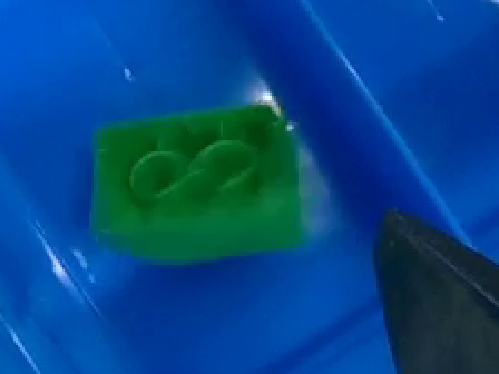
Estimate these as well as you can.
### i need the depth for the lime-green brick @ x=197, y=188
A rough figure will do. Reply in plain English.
Looking through the camera, the lime-green brick @ x=197, y=188 is about 20 centimetres away.

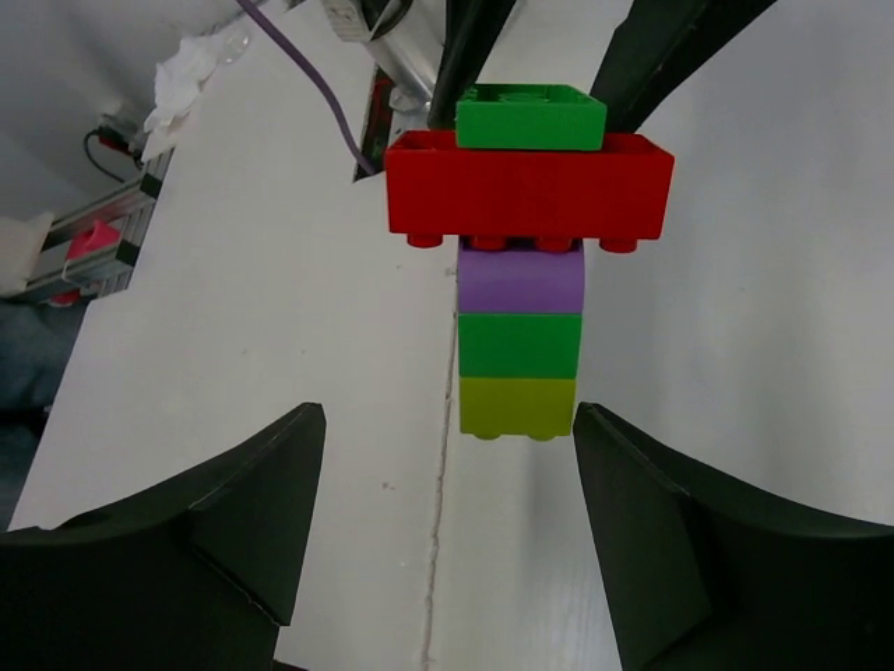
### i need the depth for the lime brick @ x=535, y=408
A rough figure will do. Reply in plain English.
Looking through the camera, the lime brick @ x=535, y=408 is about 15 centimetres away.

